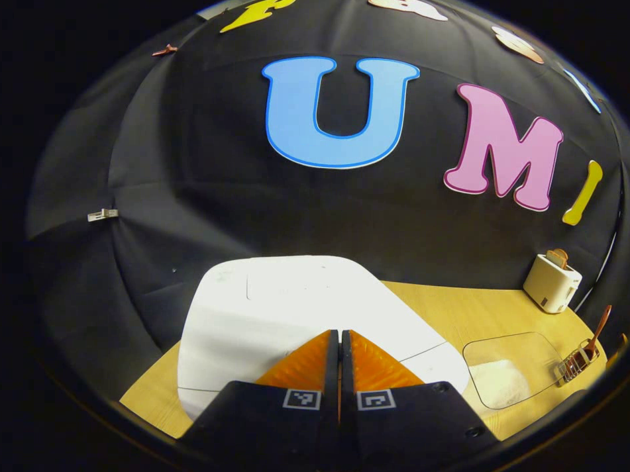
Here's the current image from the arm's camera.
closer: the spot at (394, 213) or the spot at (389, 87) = The spot at (389, 87).
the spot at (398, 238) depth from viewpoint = 481mm.
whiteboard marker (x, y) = Not visible.
